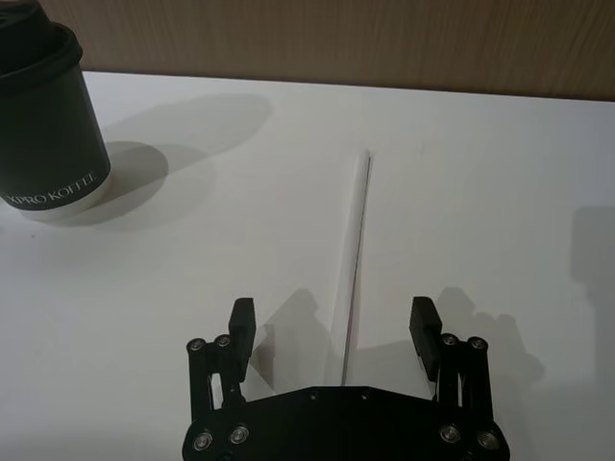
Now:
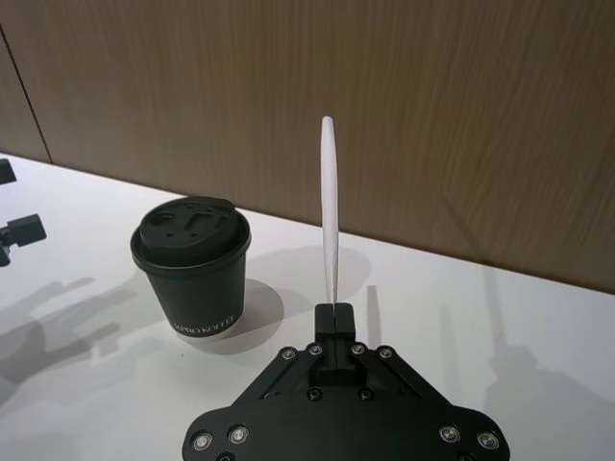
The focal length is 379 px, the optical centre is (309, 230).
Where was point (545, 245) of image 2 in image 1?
[464, 51]
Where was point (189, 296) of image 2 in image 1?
[0, 140]
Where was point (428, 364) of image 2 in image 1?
[348, 191]
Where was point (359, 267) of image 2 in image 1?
[259, 110]
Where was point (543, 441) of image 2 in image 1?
[477, 240]
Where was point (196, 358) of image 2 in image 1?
[53, 235]
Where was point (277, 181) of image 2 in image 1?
[138, 20]
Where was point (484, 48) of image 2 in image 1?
out of view
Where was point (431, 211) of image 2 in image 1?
[335, 29]
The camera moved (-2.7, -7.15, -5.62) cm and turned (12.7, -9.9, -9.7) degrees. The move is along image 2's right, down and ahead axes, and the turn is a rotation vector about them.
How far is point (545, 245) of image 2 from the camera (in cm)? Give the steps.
Match in image 1: (464, 51)
Lens distortion: small
With the camera's turn undone = (464, 51) rotated by (-12.7, 9.9, 9.7) degrees = (555, 167)
Disparity in y = 167 - 245 = -78 px
Pixels from centre = 167 - 230 = -63 px
Depth = (focal length · move down - pixels from centre · move ahead) / disparity = (379 · (-7.15) - (-63) · (-5.62)) / (-78) = (-2709.85 - 354.06) / (-78) = -3063.91 / (-78) = 39.3 cm
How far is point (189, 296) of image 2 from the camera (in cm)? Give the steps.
Match in image 1: (0, 140)
Lens distortion: small
With the camera's turn undone = (0, 140) rotated by (-12.7, 9.9, 9.7) degrees = (115, 192)
Disparity in y = 192 - 296 = -104 px
Pixels from centre = 192 - 230 = -38 px
Depth = (focal length · move down - pixels from centre · move ahead) / disparity = (379 · (-7.15) - (-38) · (-5.62)) / (-104) = (-2709.85 - 213.56) / (-104) = -2923.41 / (-104) = 28.1 cm
